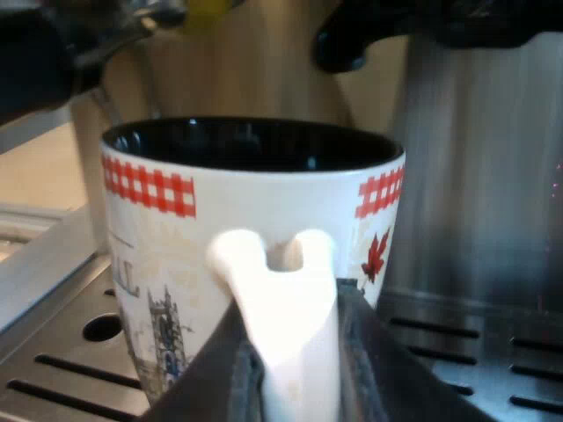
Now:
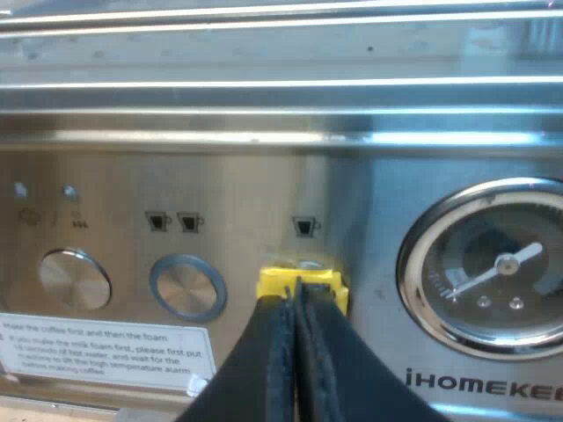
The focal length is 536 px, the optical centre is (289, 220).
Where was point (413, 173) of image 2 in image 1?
out of view
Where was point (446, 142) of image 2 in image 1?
out of view
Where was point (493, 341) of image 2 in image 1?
out of view
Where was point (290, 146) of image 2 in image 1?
out of view
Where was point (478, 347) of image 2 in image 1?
out of view
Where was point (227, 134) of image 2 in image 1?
out of view
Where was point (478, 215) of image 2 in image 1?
out of view
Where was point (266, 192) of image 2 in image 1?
out of view
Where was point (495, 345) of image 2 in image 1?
out of view
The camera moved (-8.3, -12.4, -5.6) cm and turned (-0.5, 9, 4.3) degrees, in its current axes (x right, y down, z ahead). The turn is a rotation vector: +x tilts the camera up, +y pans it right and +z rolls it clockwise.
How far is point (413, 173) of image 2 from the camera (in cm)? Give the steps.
Match in image 1: out of view, so can't triangulate
Depth ≈ 16.6 cm
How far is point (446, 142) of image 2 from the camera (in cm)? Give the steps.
Match in image 1: out of view, so can't triangulate
Depth ≈ 16.2 cm
